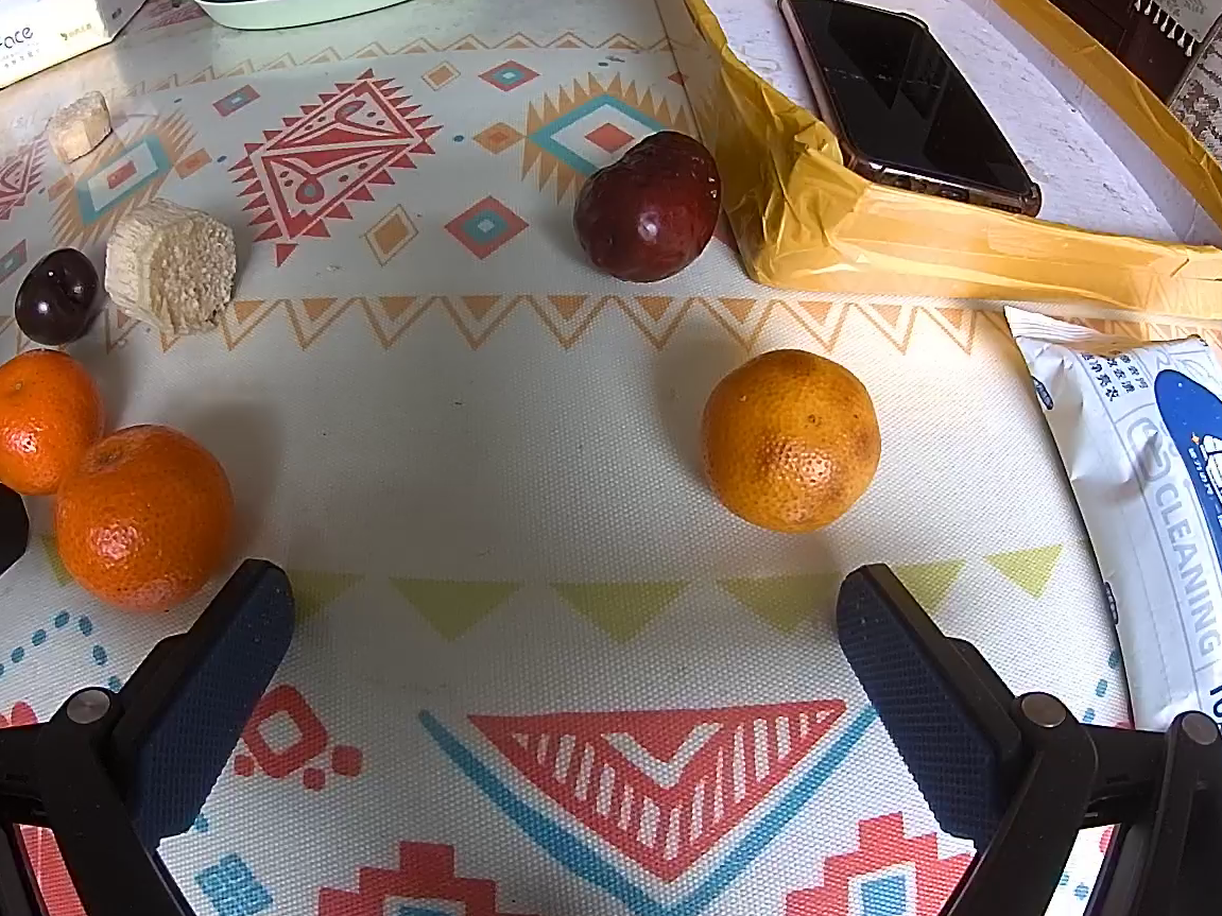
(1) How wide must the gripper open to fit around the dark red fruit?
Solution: 3.1 centimetres
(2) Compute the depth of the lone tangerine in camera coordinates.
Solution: 10.1 centimetres
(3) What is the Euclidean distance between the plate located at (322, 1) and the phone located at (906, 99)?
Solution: 25.6 centimetres
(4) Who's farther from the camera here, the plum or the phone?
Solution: the phone
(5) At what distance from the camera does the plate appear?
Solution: 25.3 centimetres
